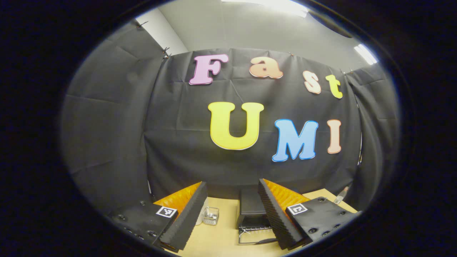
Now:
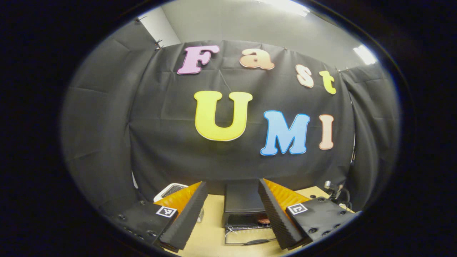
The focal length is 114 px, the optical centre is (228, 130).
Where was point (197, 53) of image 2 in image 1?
[207, 62]
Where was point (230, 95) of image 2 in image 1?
[243, 105]
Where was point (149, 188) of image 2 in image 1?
[163, 193]
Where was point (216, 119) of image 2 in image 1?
[230, 130]
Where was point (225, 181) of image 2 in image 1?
[239, 187]
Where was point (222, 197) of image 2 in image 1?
[236, 201]
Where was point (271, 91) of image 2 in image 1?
[281, 100]
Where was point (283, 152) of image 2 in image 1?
[293, 158]
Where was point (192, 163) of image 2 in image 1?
[208, 170]
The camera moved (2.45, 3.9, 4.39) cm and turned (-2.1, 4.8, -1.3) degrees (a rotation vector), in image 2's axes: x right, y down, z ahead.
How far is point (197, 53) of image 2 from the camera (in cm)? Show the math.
Match in image 1: (207, 62)
Lens distortion: too large to triangulate
Depth ≈ 69.0 cm
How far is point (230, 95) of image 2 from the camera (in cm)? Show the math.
Match in image 1: (243, 105)
Lens distortion: too large to triangulate
Depth ≈ 68.0 cm
